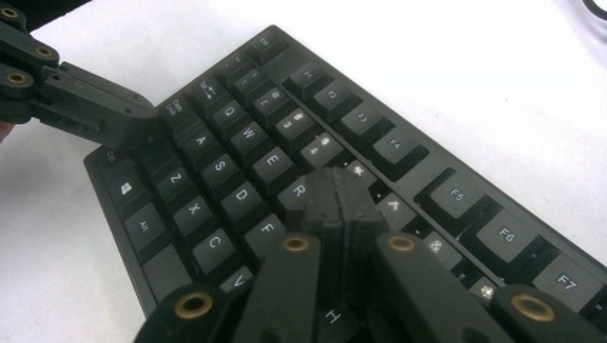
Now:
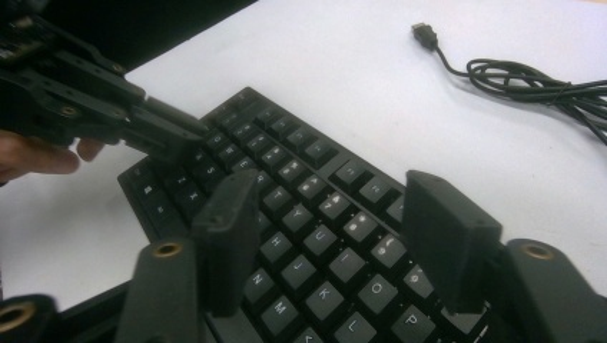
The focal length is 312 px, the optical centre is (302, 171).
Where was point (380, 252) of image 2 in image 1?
out of view
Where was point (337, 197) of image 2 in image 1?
[437, 243]
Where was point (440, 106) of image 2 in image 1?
[578, 74]
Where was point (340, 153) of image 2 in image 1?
[430, 154]
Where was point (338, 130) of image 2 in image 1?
[411, 104]
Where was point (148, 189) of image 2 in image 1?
[126, 187]
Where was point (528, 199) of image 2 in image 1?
out of view
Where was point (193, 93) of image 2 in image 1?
[193, 29]
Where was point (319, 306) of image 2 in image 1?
out of view
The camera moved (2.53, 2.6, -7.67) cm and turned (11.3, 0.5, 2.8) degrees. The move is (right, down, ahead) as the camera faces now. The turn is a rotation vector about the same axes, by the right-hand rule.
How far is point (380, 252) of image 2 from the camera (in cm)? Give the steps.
Same point in image 1: out of view, so can't triangulate
Depth by eye ~ 14.7 cm
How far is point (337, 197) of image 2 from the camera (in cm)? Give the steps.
Same point in image 1: (437, 243)
Lens distortion: small
Corrected for the turn = (437, 243) rotated by (-11.3, -0.5, -2.8) degrees = (448, 304)
Parallax in x = 448 - 337 = 111 px
Pixels from centre = 448 - 302 = 146 px
Depth = (focal length * move right - pixels from centre * move ahead) / parallax = (312 * 2.53 - 146 * (-7.67)) / 111 = (789.36 - (-1119.82)) / 111 = 1909.18 / 111 = 17.2 cm
